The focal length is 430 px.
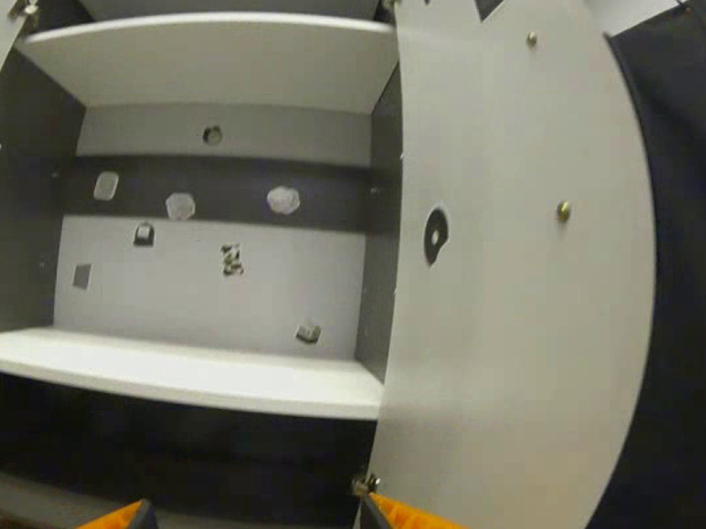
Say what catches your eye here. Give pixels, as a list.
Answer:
- cabinet shelf (172, 366)

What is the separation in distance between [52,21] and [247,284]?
59.0cm

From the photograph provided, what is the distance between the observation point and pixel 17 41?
35.7cm

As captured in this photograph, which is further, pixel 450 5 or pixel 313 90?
pixel 313 90

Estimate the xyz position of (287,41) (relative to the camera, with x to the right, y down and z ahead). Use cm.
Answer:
(-6.5, -33.0, 47.4)

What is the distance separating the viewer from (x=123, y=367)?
0.382m

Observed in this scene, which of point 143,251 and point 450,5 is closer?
point 450,5

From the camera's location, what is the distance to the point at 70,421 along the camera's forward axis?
51.4 cm

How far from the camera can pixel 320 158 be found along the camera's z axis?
68.2 centimetres

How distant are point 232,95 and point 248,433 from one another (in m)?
0.612

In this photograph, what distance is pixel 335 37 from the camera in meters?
0.464

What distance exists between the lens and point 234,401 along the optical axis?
0.344 metres

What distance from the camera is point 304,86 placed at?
0.600 metres

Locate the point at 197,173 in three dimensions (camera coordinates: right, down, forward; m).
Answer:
(-0.248, -0.175, 0.647)

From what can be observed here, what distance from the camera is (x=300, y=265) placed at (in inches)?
26.30

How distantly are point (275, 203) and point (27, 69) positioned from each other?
0.461 metres

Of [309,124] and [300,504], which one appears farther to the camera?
[309,124]

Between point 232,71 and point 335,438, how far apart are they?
2.108 ft
